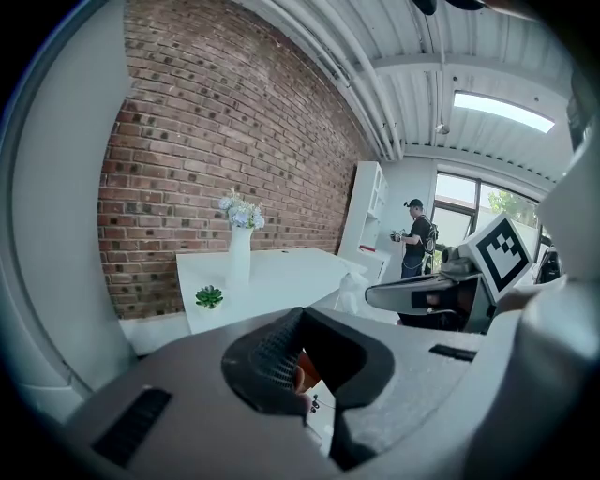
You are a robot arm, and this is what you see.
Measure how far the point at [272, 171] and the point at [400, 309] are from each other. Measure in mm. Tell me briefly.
approx 1034mm
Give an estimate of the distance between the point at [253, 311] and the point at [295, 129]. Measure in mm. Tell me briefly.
Best guess: 1236mm.
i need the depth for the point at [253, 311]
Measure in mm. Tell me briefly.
Approximately 407mm.
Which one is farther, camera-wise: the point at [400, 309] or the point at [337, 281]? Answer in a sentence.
The farther one is the point at [337, 281].
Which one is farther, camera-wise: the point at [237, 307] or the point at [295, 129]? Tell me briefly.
Farther: the point at [295, 129]
